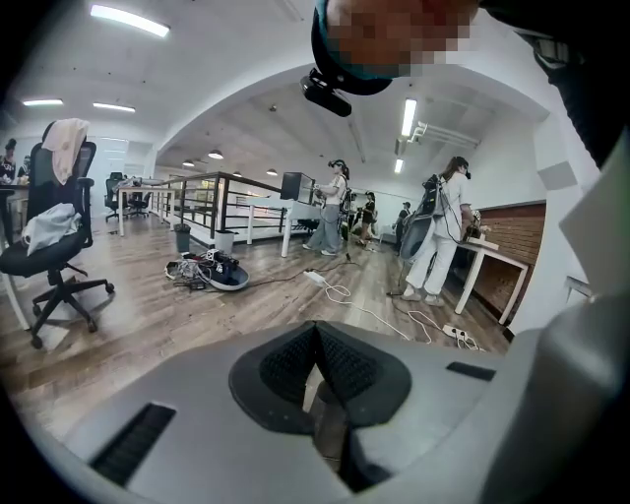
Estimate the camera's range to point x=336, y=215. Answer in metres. 2.316 m.
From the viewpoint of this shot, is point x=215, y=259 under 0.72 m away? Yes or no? No.
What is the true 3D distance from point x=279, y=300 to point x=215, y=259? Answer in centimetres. 61.8 cm.
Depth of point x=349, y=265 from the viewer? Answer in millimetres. 2166 mm.
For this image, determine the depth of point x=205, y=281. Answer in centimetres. 92.1 cm.
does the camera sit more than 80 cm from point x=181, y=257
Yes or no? Yes.
